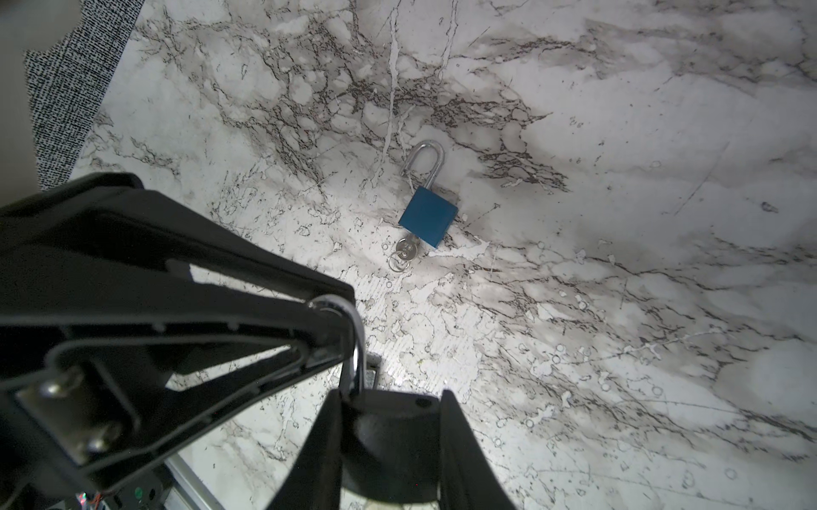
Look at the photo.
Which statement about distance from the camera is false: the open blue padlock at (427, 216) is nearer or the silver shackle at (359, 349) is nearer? The open blue padlock is nearer
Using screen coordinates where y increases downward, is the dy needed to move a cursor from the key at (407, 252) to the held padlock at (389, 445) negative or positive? Positive
